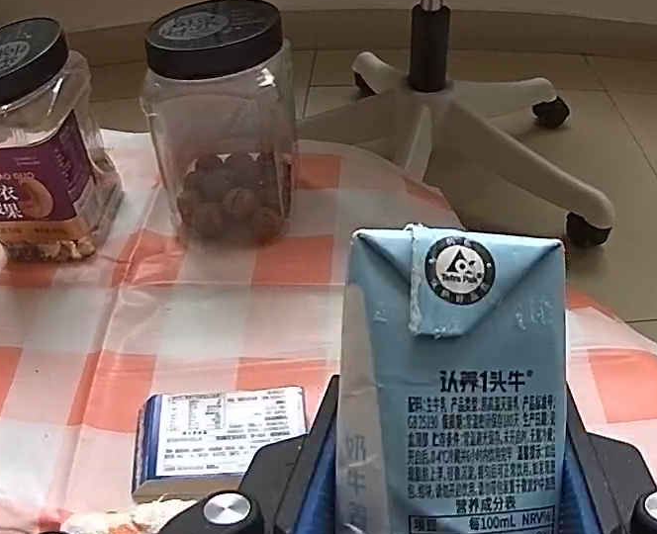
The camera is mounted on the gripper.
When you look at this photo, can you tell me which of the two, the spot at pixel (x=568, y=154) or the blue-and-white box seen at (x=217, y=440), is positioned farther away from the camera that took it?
It would be the spot at pixel (x=568, y=154).
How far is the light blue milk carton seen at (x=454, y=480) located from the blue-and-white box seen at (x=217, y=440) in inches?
They're about 10.3 inches apart.
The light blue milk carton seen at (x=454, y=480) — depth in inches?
The depth is 3.3 inches.
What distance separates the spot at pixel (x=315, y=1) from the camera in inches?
I'd estimate 47.3 inches.
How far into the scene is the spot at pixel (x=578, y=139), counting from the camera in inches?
The spot at pixel (x=578, y=139) sits about 38.7 inches away.
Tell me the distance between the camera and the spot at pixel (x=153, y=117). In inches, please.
The camera is 15.2 inches from the spot at pixel (x=153, y=117).
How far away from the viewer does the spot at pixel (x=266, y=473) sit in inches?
It's 3.7 inches away.
